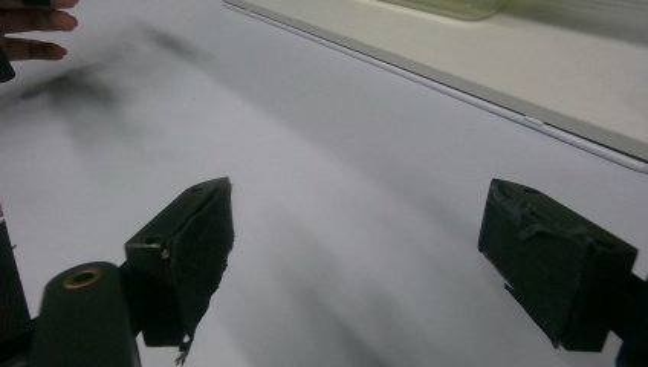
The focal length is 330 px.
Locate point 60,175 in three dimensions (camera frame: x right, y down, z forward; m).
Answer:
(-0.181, -0.006, 0.227)

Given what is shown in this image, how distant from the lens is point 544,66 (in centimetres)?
19.2

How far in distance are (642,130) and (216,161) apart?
223mm

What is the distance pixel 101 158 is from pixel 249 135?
10.8 cm

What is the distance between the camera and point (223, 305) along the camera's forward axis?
5.87 inches

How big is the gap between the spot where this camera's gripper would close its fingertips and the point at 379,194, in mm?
64

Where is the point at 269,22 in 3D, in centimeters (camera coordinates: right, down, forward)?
(-5.1, -15.4, 31.7)

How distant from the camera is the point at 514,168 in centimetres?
16.9

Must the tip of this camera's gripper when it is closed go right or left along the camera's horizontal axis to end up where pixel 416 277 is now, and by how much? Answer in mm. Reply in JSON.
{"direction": "right", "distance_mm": 31}

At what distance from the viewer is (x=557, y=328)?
0.069 m

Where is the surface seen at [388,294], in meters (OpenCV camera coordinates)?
(0.028, 0.047, 0.140)

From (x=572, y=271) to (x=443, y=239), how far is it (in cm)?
8.7

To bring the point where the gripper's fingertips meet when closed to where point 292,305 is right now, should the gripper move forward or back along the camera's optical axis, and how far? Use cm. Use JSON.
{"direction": "forward", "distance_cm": 3.2}

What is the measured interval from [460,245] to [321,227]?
0.065 m

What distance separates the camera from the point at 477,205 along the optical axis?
15.9 centimetres

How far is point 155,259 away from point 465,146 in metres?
0.167

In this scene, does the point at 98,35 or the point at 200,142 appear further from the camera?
the point at 98,35

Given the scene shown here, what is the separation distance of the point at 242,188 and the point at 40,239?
0.122 meters

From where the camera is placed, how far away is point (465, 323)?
0.420ft

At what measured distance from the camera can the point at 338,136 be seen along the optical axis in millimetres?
205

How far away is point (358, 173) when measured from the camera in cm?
18.5

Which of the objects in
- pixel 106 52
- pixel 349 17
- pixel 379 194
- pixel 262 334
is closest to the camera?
pixel 262 334

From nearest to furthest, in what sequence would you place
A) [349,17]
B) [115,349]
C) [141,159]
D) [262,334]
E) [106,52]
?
[115,349], [262,334], [141,159], [349,17], [106,52]

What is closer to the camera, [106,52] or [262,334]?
[262,334]

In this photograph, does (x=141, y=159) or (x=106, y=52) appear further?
(x=106, y=52)

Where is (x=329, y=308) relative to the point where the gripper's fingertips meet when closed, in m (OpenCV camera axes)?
(-0.006, 0.046, 0.028)

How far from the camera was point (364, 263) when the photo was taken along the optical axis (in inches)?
5.92
